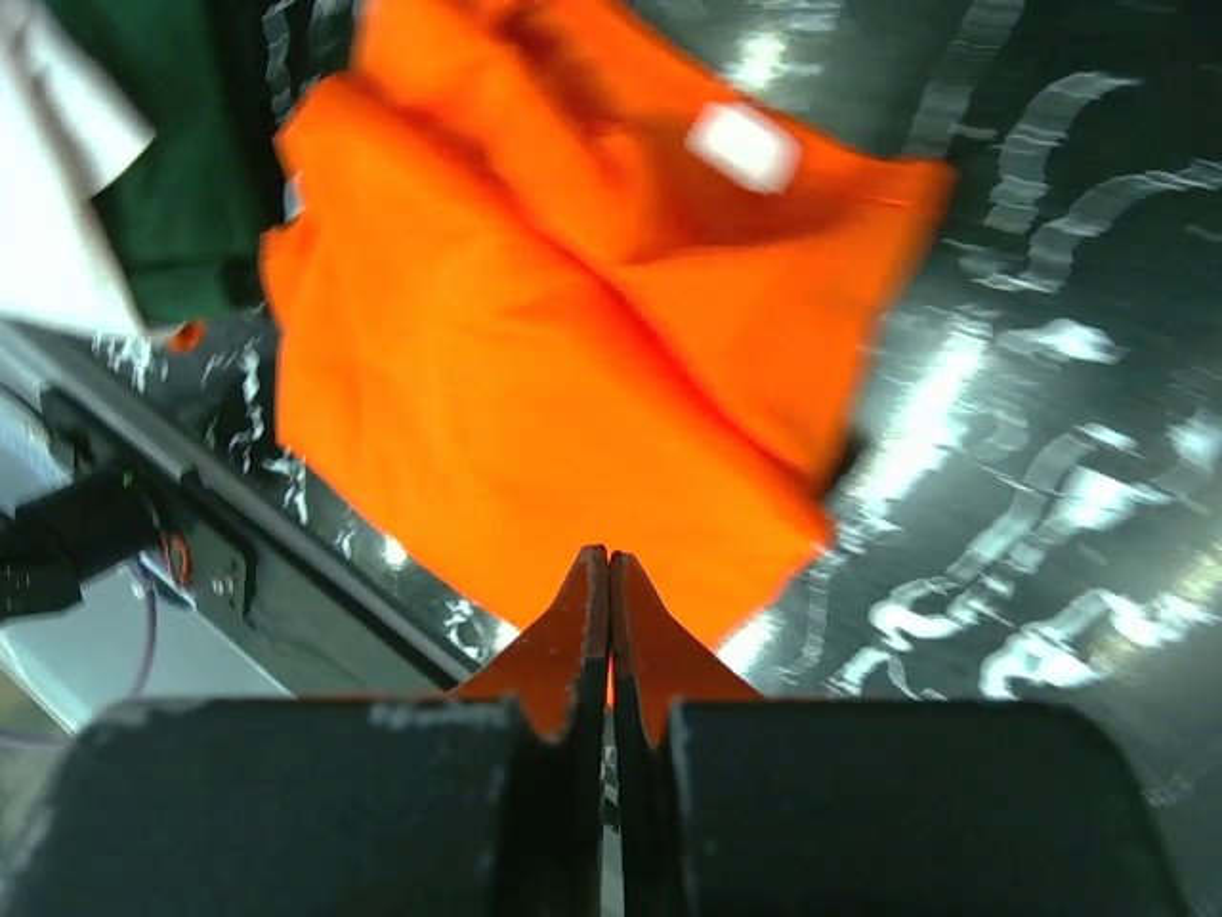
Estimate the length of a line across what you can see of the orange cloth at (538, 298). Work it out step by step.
Physical size ~ 20.0 cm
Endpoints: (295, 175), (838, 450)
Size in pixels = sqrt((838 - 295)**2 + (450 - 175)**2) = 609 px
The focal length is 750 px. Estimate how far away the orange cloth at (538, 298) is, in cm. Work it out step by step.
Distance from the camera = focal length * physical size / size in pixels = 750 * 20.0 / 609 = 24.6 cm
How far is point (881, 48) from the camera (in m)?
0.194
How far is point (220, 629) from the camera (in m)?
0.530
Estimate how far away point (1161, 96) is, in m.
0.171
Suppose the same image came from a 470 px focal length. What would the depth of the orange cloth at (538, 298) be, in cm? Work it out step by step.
Distance from the camera = focal length * physical size / size in pixels = 470 * 20.0 / 609 = 15.4 cm
